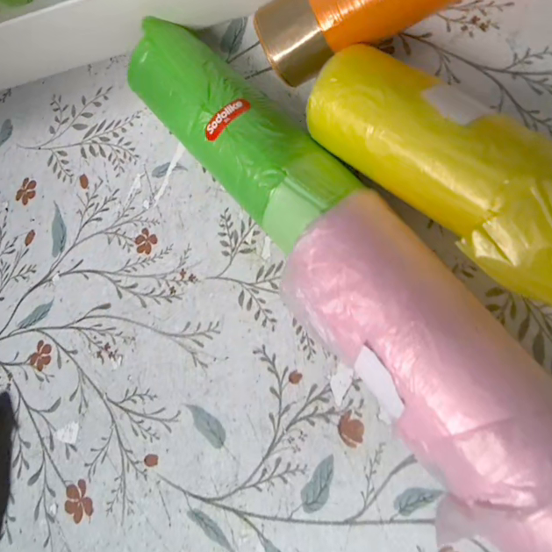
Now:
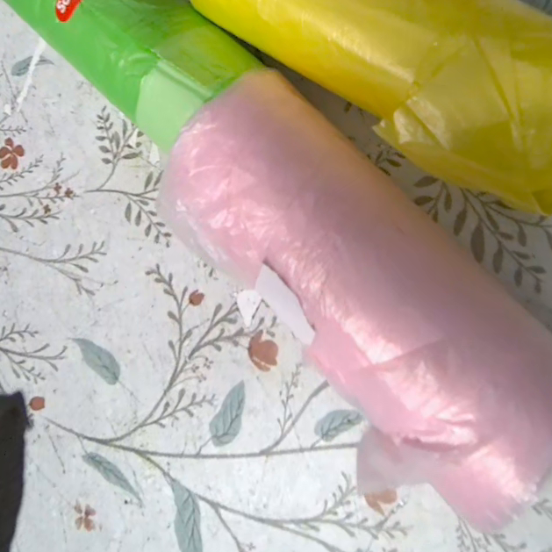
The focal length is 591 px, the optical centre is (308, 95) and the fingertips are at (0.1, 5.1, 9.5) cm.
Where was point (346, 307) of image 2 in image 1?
[431, 385]
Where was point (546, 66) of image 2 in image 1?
out of view
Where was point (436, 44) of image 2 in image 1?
[506, 182]
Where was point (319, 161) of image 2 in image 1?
[410, 266]
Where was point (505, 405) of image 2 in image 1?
out of view
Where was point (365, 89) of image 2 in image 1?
[448, 212]
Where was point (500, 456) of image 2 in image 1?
out of view
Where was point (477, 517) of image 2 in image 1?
out of view
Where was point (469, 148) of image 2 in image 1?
[533, 266]
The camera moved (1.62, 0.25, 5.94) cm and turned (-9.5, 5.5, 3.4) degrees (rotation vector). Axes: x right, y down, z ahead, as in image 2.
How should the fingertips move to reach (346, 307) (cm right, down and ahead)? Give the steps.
Match in image 1: (431, 385)
Lens distortion: small, but non-square pixels can throw off triangulation
Depth by eye: about 16.3 cm
Right of the camera: about 1.0 cm
Down from the camera: about 5.5 cm
From the fingertips = (right, down, depth) - fingertips = (1.0, 5.5, 16.3) - (0.1, 5.1, 9.5) = (0.9, 0.4, 6.8) cm
Between the fingers? no
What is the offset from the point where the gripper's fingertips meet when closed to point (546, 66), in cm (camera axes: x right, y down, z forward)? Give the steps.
Match in image 1: out of view, so can't triangulate
Depth by eye: about 15.0 cm
Right of the camera = (x - centre x) * depth / focal length = (546 - 308) * 15.0 / 591 = 6.0 cm
Down from the camera = (y - centre y) * depth / focal length = (66 - 95) * 15.0 / 591 = -0.7 cm
From the fingertips = (right, down, depth) - fingertips = (6.0, -0.7, 15.0) - (0.1, 5.1, 9.5) = (5.9, -5.8, 5.5) cm
Between the fingers? no
